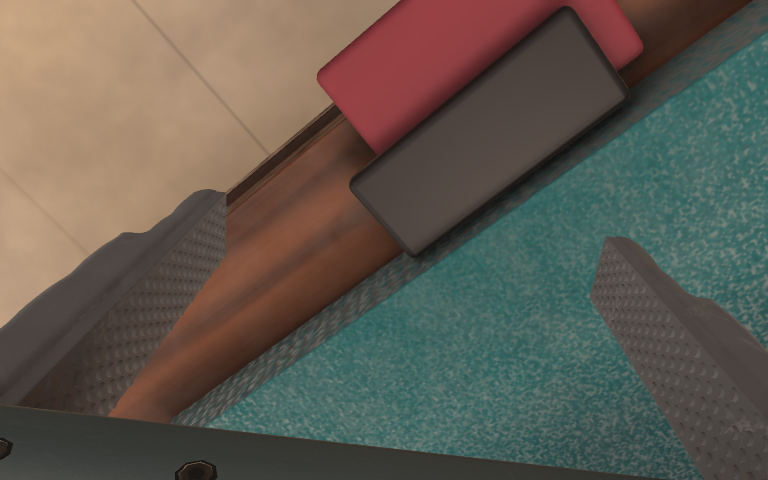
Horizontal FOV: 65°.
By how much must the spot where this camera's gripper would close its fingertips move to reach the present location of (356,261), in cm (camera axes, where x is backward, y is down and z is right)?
(-36.3, 1.8, -3.6)

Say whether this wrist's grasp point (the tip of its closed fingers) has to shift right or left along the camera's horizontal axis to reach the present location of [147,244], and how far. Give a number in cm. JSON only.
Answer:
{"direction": "left", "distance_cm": 7.0}

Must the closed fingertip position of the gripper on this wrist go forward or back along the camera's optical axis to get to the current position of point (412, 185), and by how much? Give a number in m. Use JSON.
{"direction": "forward", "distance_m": 0.280}

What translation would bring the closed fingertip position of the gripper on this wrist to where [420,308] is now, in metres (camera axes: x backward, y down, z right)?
(-0.295, 0.055, 0.021)

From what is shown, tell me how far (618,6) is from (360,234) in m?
0.285

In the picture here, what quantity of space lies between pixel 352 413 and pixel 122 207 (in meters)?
0.885

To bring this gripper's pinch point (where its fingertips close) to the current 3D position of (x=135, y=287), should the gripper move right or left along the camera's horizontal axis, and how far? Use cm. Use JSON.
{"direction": "left", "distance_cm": 6.6}

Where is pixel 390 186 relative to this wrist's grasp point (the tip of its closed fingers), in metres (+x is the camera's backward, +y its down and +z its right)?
(-0.281, -0.046, -0.004)

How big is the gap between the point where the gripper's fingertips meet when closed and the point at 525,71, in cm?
29.3

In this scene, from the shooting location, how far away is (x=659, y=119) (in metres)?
0.440

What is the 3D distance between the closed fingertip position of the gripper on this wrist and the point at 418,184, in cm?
28.4

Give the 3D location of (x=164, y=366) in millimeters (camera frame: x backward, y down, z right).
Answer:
(-623, 131, -228)

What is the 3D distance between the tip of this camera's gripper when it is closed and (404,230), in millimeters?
295

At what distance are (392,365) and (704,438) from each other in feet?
1.326

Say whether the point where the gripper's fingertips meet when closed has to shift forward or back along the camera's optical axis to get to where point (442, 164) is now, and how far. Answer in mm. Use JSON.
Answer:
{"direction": "forward", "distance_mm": 273}

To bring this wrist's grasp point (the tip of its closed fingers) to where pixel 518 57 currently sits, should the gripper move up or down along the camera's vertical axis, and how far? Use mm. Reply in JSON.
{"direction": "up", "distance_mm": 139}

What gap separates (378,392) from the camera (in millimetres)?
536

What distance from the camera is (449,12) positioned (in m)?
0.459

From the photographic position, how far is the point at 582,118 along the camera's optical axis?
46.4 cm

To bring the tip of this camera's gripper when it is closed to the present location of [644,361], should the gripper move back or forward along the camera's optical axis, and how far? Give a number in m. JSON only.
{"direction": "back", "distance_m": 0.044}
